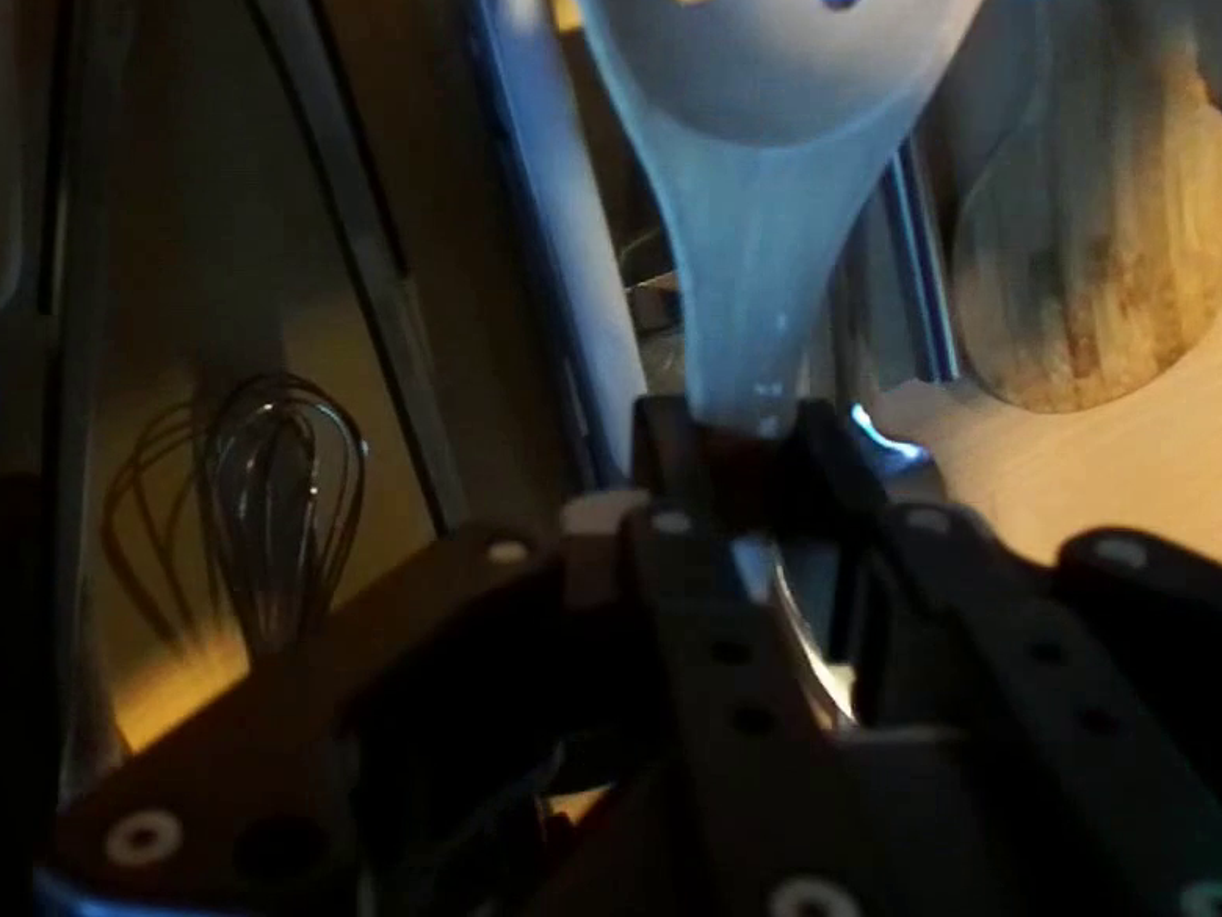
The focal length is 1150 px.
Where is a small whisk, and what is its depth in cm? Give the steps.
Position in the image: (287, 478)
Edges: (207, 522), (360, 508)
Apparent span = sqrt((360 - 207)^2 + (522 - 508)^2) = 154 px
True span ≈ 3.7 cm
Depth = focal length * true span / apparent span = 1150 * 3.7 / 154 = 27.6 cm
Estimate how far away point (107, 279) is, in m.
0.26
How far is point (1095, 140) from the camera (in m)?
0.32
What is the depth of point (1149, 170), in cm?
33.0
